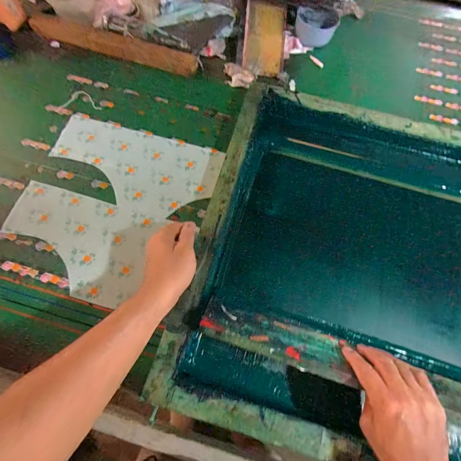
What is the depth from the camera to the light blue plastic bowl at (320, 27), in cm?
74.3
